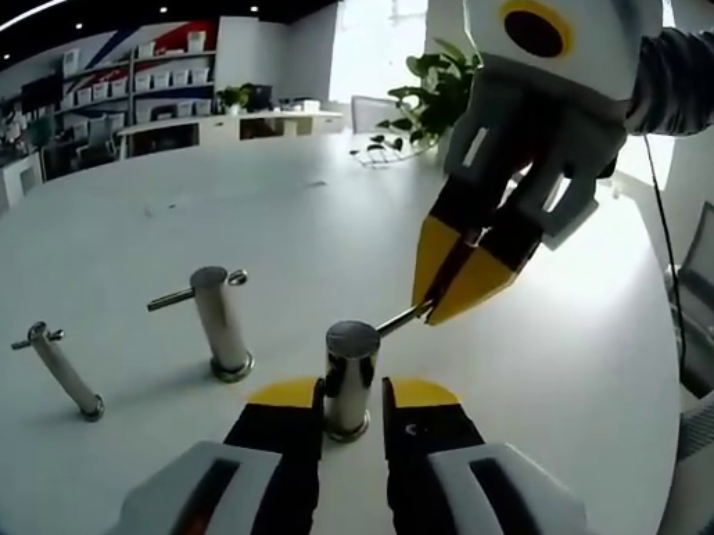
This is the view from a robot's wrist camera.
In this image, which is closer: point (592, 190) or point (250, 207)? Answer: point (592, 190)
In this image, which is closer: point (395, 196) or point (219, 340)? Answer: point (219, 340)
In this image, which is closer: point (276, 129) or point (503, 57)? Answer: point (503, 57)
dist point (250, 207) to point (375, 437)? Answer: 33.0 centimeters
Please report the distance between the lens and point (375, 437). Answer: 13.2 centimeters
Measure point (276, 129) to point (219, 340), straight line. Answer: 409.1 centimeters
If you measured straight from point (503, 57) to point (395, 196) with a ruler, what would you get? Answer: 37.5 centimeters
